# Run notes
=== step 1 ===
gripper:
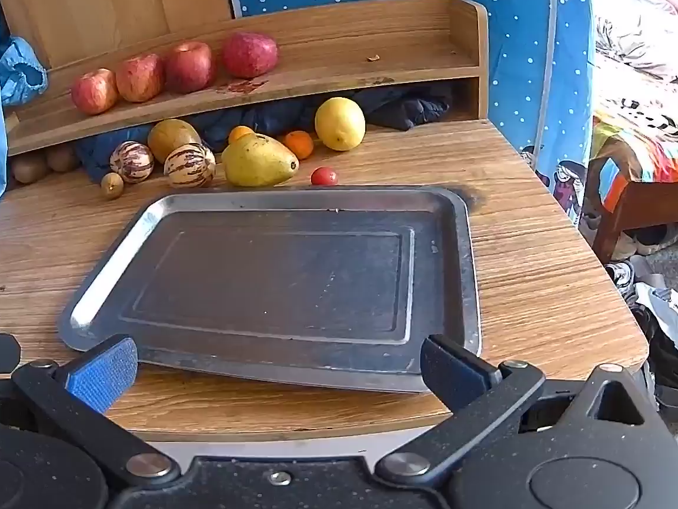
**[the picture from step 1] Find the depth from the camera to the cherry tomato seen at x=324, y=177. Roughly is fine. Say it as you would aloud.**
forty-one centimetres

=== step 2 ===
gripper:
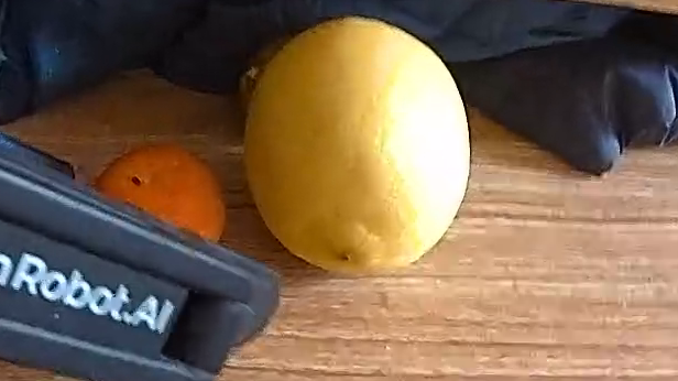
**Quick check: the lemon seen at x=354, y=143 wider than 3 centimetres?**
yes

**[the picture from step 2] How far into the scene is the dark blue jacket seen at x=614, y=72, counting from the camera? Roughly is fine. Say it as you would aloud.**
twenty-two centimetres

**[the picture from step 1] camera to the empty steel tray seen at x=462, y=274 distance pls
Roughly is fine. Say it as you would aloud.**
twenty-eight centimetres

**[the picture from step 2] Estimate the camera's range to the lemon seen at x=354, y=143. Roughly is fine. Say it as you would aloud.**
eighteen centimetres

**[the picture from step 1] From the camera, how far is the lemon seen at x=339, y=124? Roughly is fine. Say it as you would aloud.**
forty-four centimetres

